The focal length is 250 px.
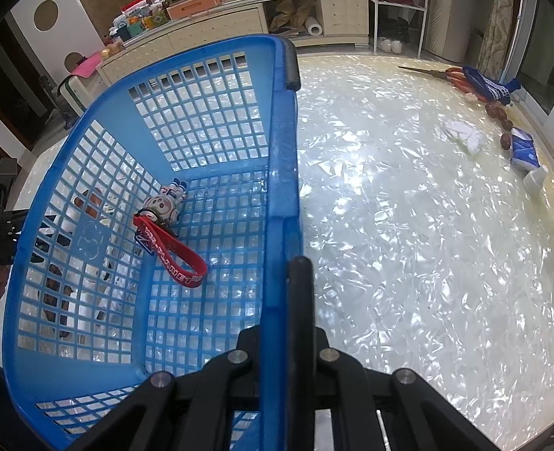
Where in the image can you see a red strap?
[180,259]

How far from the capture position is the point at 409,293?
0.180 m

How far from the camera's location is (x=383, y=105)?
11.26 inches

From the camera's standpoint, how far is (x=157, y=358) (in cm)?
18.4

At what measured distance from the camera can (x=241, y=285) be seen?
0.670 feet

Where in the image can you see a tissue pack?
(523,152)

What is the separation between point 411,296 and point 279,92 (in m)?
0.178

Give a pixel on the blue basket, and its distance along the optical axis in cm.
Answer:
(196, 99), 18.8 cm

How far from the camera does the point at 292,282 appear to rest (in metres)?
0.069

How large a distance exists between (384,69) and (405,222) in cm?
29.5

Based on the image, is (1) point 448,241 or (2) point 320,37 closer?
(1) point 448,241

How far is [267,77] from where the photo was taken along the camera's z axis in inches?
6.63

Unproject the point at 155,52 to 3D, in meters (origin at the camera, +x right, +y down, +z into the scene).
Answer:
(-0.758, -1.104, 1.153)

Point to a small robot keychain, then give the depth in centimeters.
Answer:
[165,206], 21.9 centimeters

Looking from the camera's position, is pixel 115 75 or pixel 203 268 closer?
pixel 203 268

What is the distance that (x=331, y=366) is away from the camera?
2.63 inches

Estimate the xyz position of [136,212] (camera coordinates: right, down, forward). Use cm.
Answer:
(-13.7, -1.5, 21.6)

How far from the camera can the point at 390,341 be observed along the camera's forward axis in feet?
0.543

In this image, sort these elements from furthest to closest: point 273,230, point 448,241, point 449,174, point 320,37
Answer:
point 320,37 → point 449,174 → point 448,241 → point 273,230

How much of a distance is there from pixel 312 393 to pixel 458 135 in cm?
32.5

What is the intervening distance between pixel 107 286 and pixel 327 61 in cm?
44.5
